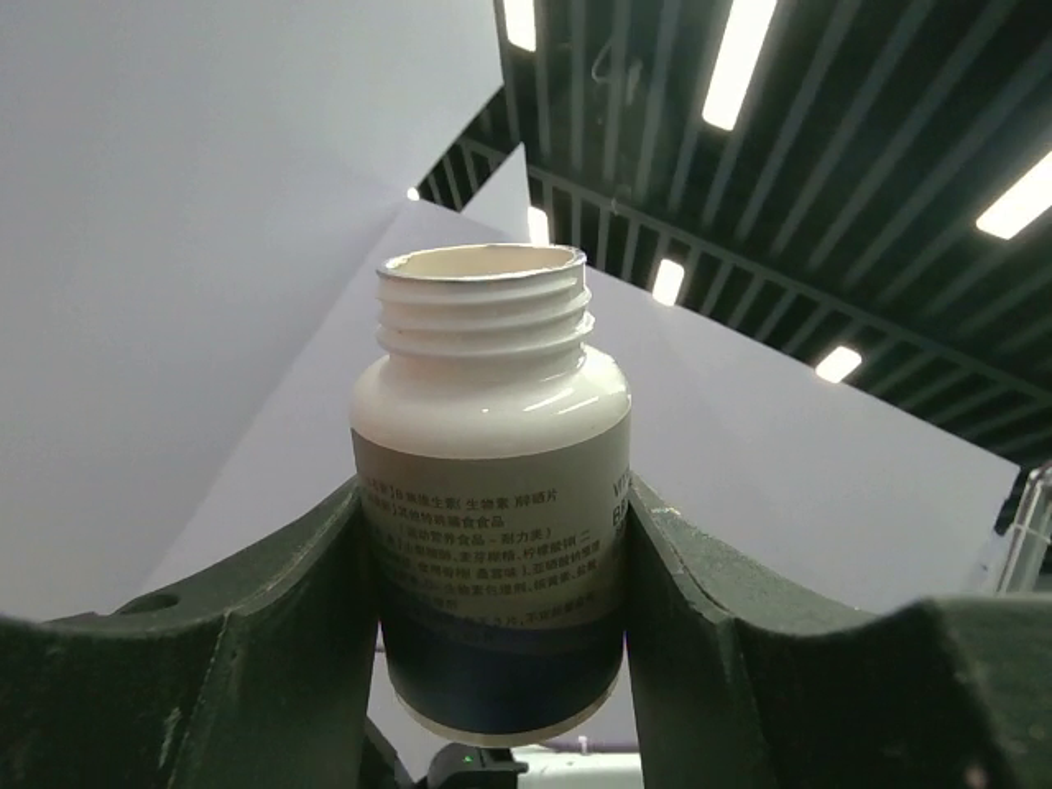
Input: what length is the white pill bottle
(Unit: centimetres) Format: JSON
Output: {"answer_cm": 9.0}
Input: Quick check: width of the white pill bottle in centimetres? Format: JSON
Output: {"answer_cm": 4.4}
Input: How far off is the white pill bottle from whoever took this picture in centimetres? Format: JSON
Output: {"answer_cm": 9.3}
